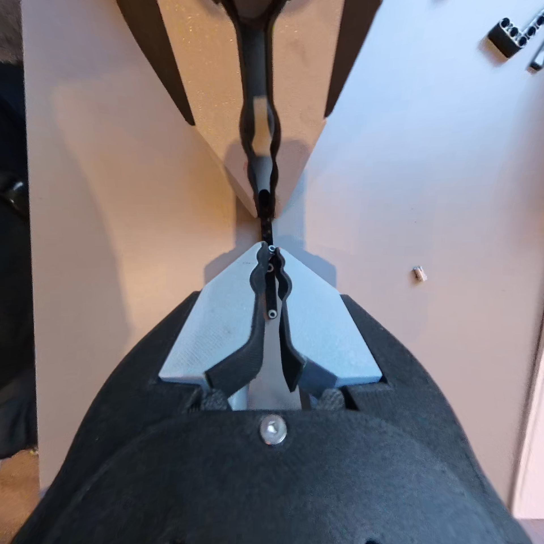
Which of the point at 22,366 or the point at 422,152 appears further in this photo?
the point at 22,366

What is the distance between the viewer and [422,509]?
40 mm

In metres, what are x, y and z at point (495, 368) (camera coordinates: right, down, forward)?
(0.168, 0.072, 0.172)

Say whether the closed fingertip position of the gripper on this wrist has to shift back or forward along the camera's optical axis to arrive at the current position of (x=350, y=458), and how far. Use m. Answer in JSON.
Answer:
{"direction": "back", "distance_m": 0.107}

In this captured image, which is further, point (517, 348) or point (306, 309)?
point (517, 348)

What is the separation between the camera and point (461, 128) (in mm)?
157

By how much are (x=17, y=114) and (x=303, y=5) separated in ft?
1.03

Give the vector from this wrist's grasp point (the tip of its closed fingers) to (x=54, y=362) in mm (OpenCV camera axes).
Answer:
(-156, 79, 12)

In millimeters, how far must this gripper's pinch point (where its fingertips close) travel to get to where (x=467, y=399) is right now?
187

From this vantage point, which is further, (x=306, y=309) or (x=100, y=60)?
(x=100, y=60)

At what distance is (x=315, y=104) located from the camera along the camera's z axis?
0.10 meters

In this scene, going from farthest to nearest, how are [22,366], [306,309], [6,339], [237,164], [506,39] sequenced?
1. [22,366]
2. [6,339]
3. [506,39]
4. [237,164]
5. [306,309]

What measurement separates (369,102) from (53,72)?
20.7 cm

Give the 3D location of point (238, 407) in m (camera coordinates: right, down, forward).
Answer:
(-0.025, 0.099, 0.167)

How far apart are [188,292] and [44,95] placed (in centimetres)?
15.8

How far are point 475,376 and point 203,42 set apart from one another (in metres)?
0.26

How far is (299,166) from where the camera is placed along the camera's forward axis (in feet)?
0.40

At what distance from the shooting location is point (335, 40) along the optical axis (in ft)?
0.28

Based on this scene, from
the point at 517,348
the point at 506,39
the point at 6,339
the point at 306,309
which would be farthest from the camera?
the point at 6,339

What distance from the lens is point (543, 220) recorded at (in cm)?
16.3

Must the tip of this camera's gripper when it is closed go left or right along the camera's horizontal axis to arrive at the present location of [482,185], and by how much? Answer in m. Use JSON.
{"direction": "right", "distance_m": 0.149}

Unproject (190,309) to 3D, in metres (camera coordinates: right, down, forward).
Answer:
(-0.031, 0.014, 0.087)

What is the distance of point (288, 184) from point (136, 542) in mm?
136

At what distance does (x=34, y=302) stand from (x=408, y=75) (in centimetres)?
30.1

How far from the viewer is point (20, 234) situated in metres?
0.19

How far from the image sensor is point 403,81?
0.504ft

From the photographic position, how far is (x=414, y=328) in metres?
0.17
